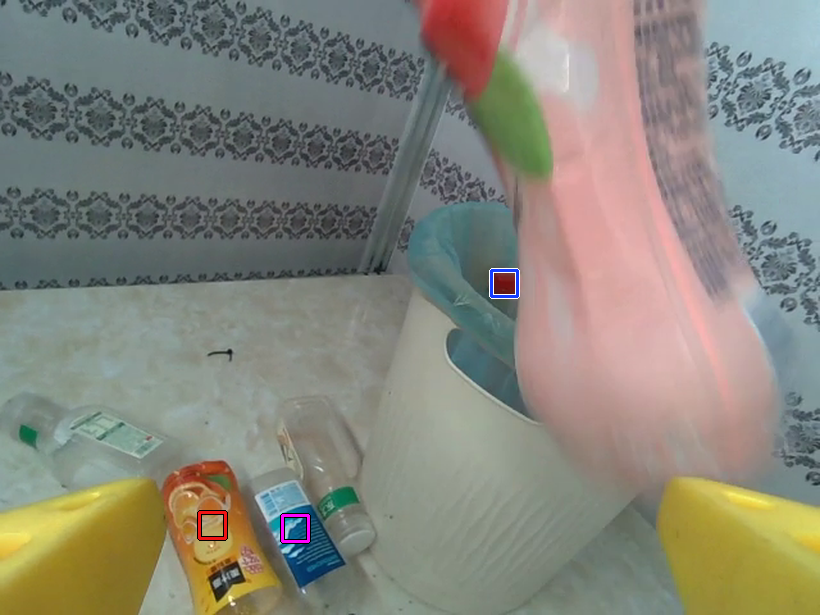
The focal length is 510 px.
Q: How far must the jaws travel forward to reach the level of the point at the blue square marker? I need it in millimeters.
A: Something like 387mm.
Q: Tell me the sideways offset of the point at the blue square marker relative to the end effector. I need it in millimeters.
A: Looks like 93mm right.
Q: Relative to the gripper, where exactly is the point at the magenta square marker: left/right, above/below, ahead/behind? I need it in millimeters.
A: Travel 94mm left, 264mm down and 224mm forward.
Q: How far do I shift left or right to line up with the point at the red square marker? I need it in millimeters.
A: Looks like 152mm left.
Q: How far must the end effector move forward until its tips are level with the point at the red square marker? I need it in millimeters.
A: Approx. 207mm.
